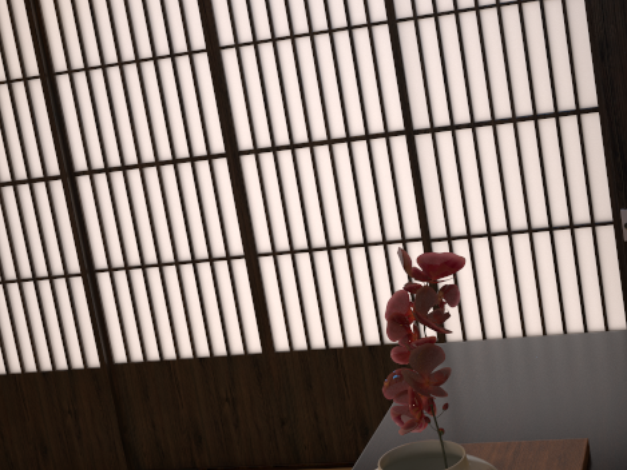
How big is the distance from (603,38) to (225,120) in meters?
1.35

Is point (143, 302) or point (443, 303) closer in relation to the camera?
point (443, 303)

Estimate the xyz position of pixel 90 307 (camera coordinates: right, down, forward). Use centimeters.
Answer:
(-85, 28, 454)

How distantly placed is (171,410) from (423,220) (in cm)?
128

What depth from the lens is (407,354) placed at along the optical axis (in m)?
1.51

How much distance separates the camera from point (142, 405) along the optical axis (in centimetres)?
461

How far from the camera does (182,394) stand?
4.55m

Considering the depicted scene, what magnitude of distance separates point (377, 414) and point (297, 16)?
2.57m

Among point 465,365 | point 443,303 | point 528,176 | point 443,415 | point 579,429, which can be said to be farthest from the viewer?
point 528,176

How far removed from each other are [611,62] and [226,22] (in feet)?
9.89

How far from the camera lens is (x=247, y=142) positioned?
6377 mm

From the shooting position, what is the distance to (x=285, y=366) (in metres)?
4.39

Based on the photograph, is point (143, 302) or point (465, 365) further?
point (143, 302)

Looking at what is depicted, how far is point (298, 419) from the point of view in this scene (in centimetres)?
443

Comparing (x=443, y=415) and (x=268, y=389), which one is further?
(x=268, y=389)

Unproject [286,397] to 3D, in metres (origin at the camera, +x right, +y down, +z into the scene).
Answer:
(-0.10, 0.60, 4.42)

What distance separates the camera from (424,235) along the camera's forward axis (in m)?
4.07

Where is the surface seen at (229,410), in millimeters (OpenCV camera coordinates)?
(-316, 661, 4503)

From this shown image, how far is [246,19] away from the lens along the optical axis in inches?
247

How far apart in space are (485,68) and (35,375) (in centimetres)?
215

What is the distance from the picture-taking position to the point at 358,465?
1.89 m

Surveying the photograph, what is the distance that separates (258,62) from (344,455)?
1480 millimetres

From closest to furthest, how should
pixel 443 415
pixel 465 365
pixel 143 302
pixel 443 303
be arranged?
pixel 443 303 < pixel 443 415 < pixel 465 365 < pixel 143 302
